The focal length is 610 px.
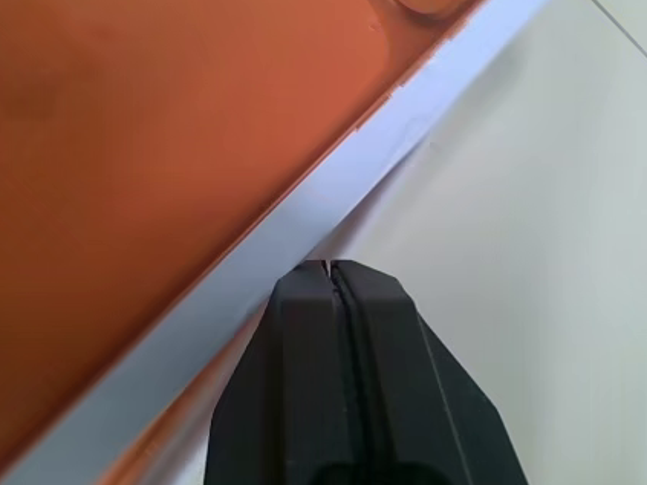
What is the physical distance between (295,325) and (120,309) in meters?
0.034

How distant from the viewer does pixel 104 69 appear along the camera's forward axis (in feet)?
0.312

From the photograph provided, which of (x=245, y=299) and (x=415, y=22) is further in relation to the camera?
(x=415, y=22)

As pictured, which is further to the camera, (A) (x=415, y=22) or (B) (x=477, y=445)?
(A) (x=415, y=22)

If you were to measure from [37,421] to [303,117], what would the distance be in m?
0.069

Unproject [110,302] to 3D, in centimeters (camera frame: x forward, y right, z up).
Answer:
(9.1, -3.3, -0.9)

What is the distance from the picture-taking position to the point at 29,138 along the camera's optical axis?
0.292 ft

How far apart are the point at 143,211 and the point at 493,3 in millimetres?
82

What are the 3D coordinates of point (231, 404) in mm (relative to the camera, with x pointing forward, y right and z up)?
(66, -10, -18)

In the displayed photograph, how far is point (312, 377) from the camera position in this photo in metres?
0.067

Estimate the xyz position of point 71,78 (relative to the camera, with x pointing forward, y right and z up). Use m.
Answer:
(0.092, -0.040, 0.026)

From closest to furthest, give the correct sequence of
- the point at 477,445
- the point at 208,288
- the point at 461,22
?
the point at 477,445 → the point at 208,288 → the point at 461,22

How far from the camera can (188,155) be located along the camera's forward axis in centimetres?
10.0

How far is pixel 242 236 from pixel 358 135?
2.6 cm

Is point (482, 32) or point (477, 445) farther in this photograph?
point (482, 32)

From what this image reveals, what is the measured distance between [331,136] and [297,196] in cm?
2.3

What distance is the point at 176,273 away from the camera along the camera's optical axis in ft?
0.318

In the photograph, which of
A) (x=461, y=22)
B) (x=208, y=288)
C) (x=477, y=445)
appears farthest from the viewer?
(x=461, y=22)

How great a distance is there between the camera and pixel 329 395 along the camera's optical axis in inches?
2.57

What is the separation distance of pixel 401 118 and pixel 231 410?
6.3 cm

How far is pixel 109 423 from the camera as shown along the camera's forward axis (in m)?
0.081

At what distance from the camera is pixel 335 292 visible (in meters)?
0.083

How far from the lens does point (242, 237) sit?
94 mm
